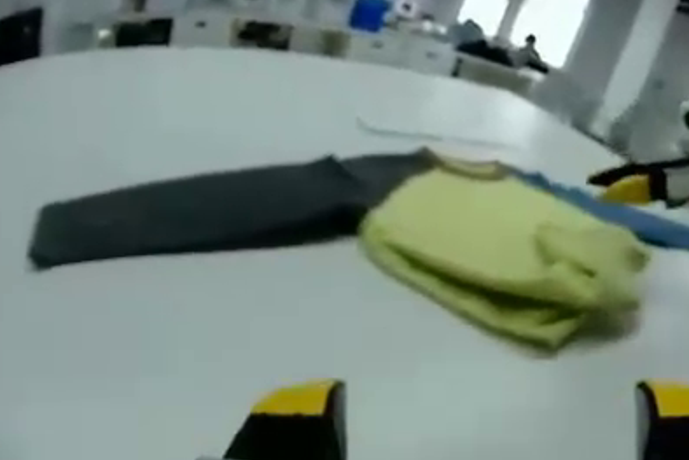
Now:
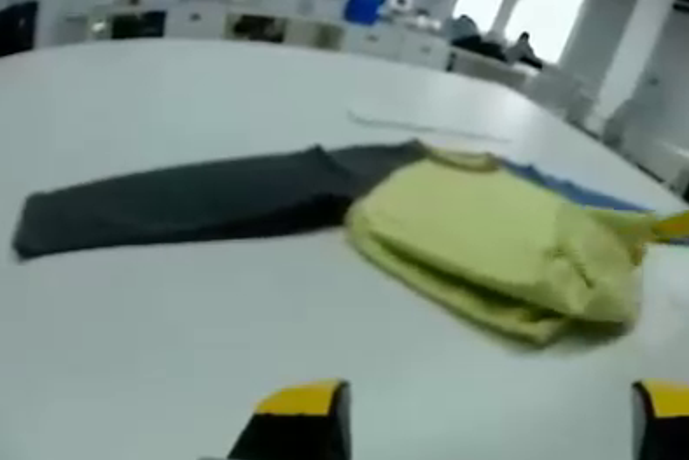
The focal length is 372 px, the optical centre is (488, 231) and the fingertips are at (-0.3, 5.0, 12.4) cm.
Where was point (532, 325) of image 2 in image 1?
[542, 330]
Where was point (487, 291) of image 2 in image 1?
[497, 297]
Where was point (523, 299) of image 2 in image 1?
[532, 304]
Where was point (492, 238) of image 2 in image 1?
[502, 246]
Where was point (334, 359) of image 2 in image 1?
[343, 364]
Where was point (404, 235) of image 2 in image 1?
[418, 243]
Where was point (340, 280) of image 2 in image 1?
[352, 289]
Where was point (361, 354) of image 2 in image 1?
[370, 359]
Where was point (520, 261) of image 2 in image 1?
[528, 267]
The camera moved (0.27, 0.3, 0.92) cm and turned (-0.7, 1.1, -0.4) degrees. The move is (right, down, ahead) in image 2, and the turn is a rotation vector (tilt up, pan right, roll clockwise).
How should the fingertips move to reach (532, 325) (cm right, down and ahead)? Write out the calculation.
Match in image 1: (542, 330)
Lens distortion: small
Without the rotation = (542, 330) rotated by (0.7, -1.1, 0.4) degrees = (534, 325)
Disparity in x = 534 - 532 = 2 px, too small to triangulate
Estimated depth: about 24.3 cm
Right of the camera: about 3.0 cm
Down from the camera: about 6.3 cm
From the fingertips = (right, down, depth) - fingertips = (3.0, 6.3, 24.3) - (-0.3, 5.0, 12.4) = (3.3, 1.3, 11.9) cm
Between the fingers? no
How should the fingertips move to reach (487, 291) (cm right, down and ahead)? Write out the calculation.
Match in image 1: (497, 297)
Lens distortion: small
Without the rotation = (497, 297) rotated by (0.7, -1.1, 0.4) degrees = (489, 292)
Disparity in x = 489 - 487 = 2 px, too small to triangulate
Estimated depth: about 26.6 cm
Right of the camera = (x - centre x) * depth / focal length = (487 - 488) * 26.6 / 372 = -0.1 cm
Down from the camera = (y - centre y) * depth / focal length = (291 - 231) * 26.6 / 372 = 4.3 cm
From the fingertips = (right, down, depth) - fingertips = (-0.1, 4.3, 26.6) - (-0.3, 5.0, 12.4) = (0.2, -0.7, 14.2) cm
Between the fingers? no
